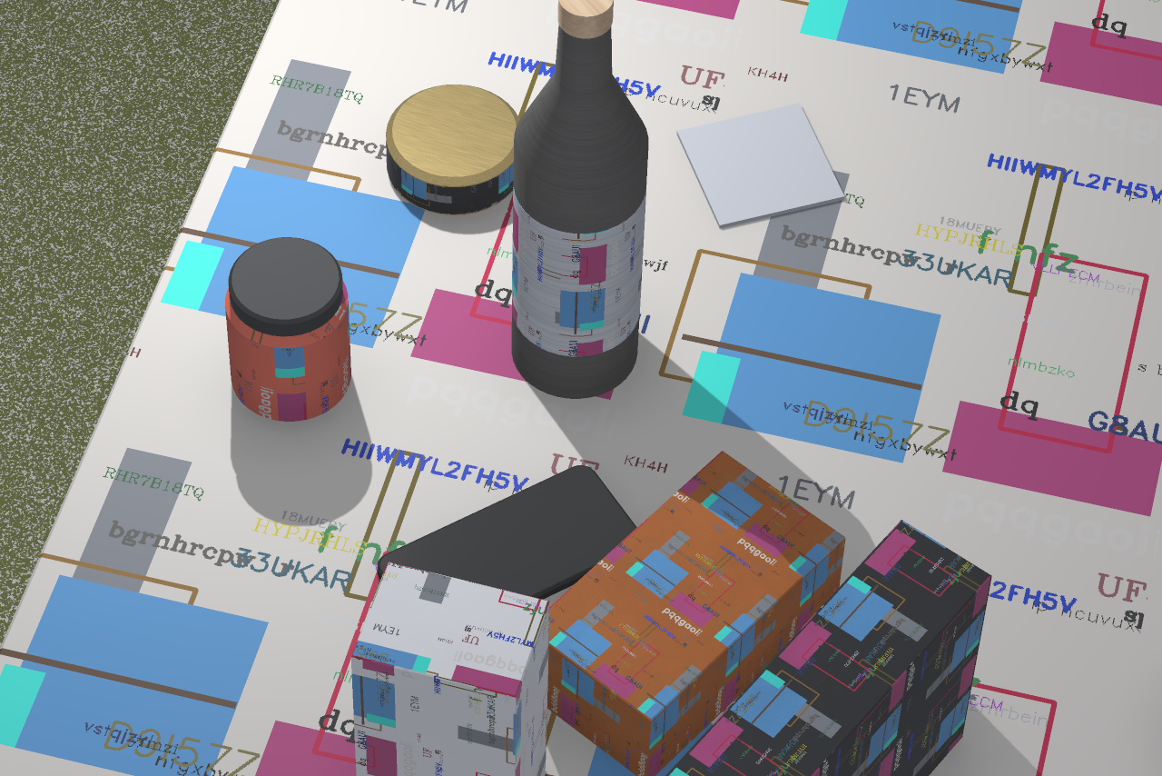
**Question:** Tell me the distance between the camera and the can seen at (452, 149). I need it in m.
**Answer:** About 2.32m.

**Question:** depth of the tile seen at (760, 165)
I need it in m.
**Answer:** About 2.36m.

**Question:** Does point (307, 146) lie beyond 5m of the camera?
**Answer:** No.

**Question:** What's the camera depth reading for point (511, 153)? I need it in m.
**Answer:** About 2.32m.

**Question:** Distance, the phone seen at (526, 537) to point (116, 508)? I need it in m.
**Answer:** About 0.24m.

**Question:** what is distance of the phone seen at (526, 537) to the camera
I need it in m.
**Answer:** About 2.17m.

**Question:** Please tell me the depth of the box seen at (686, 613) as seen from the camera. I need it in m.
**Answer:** About 2.07m.

